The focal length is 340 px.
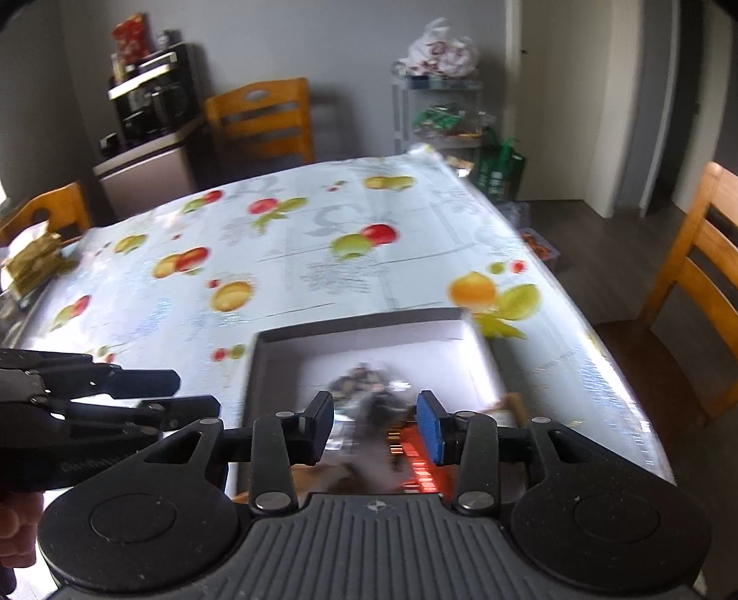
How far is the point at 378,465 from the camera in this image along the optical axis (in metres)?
0.24

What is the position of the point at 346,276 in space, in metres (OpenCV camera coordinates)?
(-0.035, -0.045, 0.397)

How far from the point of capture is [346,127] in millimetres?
1358

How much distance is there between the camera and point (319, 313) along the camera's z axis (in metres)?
0.36

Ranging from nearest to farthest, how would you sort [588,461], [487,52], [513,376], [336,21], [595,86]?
[588,461]
[513,376]
[336,21]
[487,52]
[595,86]

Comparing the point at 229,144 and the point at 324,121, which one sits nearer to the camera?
the point at 229,144

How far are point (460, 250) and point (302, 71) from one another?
1.26 m

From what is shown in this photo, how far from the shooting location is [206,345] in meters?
0.34

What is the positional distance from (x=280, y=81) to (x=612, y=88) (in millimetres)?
1922

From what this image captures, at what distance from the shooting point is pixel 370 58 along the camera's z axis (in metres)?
1.14

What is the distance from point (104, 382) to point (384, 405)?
0.19 meters

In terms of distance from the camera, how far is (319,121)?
132.1 centimetres

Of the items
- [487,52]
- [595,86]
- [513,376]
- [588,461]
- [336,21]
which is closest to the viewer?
[588,461]

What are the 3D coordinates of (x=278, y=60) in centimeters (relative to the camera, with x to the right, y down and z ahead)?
(-40.3, -105.0, 108.6)

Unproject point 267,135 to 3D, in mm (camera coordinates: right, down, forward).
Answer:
(-459, -758, 1256)

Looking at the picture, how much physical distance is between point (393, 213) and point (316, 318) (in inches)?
8.73

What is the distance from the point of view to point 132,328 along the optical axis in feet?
1.21

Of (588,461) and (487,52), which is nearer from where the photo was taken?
(588,461)

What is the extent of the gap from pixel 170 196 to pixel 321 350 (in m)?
1.16

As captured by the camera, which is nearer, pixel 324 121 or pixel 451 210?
pixel 451 210

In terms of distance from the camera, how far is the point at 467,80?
1.06 m

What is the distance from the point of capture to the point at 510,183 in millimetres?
1436

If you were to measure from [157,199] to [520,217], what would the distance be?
162.5 centimetres
